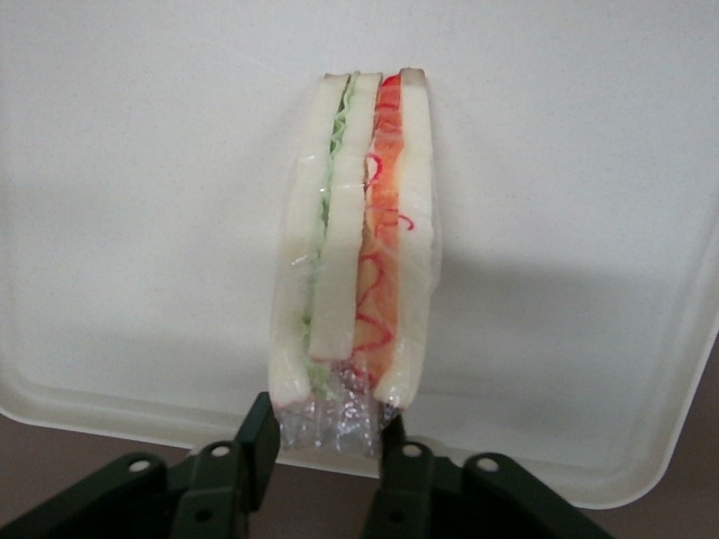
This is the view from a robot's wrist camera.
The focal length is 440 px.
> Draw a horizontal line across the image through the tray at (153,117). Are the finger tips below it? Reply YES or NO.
YES
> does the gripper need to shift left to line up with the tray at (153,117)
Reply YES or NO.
YES
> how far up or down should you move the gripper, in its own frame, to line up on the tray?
Up: 11.9cm
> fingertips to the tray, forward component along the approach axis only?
6.5cm
